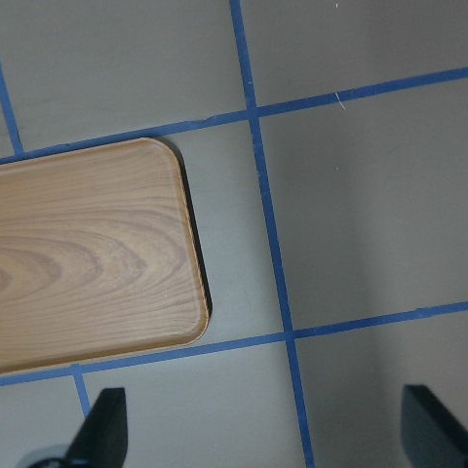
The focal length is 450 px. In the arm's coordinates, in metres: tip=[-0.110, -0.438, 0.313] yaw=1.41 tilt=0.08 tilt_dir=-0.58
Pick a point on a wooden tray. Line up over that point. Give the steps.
Wooden tray: pixel (55, 258)
Going straight down, the gripper lands at: (248, 234)
Gap right in the picture ~ -0.206 m
Gap up in the picture ~ -0.023 m
Picture right, in the arm's axes = (cos(yaw), sin(yaw)) = (cos(1.41), sin(1.41)) = (0.160, 0.987)
Picture up, in the arm's axes = (-sin(yaw), cos(yaw)) = (-0.987, 0.160)
Move = gap right * picture right + gap up * picture up = -0.206 * (0.160, 0.987) + (-0.023) * (-0.987, 0.160) = (-0.010, -0.207) m
Target = tip + move = (-0.110, -0.438) + (-0.010, -0.207) = (-0.120, -0.645) m
Distance to move = sqrt((-0.010)**2 + (-0.207)**2) = 0.207 m
Lined up already (within 0.02 m)? 0.207 >= 0.02, so no
